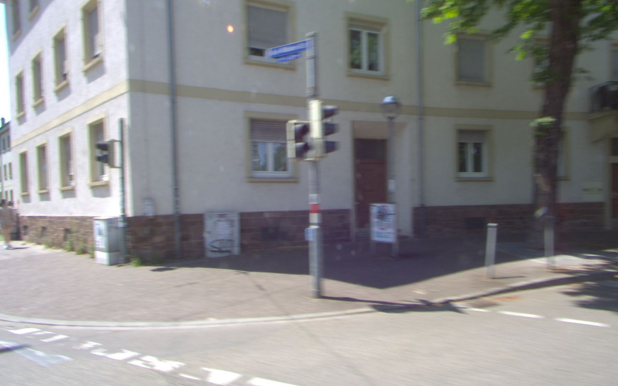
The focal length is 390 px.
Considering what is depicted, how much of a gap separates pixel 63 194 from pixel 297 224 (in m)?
7.86

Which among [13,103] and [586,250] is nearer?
[586,250]

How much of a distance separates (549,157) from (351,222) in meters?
5.33

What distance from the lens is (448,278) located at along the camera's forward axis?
23.9 ft

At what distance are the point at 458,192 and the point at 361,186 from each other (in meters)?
3.20

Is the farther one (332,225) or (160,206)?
(332,225)

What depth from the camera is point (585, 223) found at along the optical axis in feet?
44.0

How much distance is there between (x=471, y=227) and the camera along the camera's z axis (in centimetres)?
1279

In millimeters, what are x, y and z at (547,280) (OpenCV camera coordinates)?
(4239, 1496, 6749)

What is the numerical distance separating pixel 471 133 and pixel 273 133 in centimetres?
674

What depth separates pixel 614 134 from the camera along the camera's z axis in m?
13.6

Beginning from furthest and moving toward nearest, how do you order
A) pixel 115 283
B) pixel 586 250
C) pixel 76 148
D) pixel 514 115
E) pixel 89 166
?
pixel 514 115 > pixel 76 148 > pixel 89 166 > pixel 586 250 > pixel 115 283

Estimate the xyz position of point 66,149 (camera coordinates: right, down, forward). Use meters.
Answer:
(-7.80, -1.33, 13.12)

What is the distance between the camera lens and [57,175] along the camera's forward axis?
1350 cm

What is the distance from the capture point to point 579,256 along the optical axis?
28.8 feet

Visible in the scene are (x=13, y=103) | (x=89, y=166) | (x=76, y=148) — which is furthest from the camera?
(x=13, y=103)

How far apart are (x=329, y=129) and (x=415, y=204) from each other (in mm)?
7075

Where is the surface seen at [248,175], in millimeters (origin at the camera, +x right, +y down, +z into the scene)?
(-1582, -442, 10487)

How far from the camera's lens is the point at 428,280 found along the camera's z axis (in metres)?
7.22

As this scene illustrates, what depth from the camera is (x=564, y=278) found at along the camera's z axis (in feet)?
22.7

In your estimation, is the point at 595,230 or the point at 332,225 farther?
the point at 595,230

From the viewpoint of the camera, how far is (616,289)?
6.45 meters

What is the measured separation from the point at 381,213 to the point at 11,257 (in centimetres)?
1032
